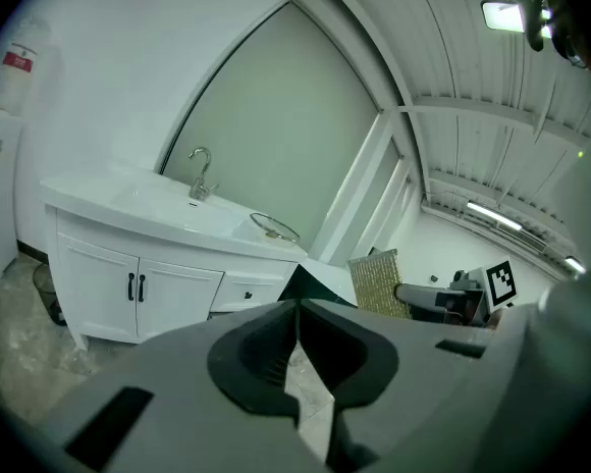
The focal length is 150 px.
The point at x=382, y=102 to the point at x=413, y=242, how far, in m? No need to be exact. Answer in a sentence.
That's roughly 3.2 metres.
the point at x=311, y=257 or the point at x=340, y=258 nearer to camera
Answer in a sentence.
I'd say the point at x=311, y=257.
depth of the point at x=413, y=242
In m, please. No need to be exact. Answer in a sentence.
The camera is 3.3 metres from the point at x=413, y=242.
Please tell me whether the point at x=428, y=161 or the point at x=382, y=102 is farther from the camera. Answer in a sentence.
The point at x=428, y=161 is further.
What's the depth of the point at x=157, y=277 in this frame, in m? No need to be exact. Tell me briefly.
Roughly 0.4 metres from the viewpoint.
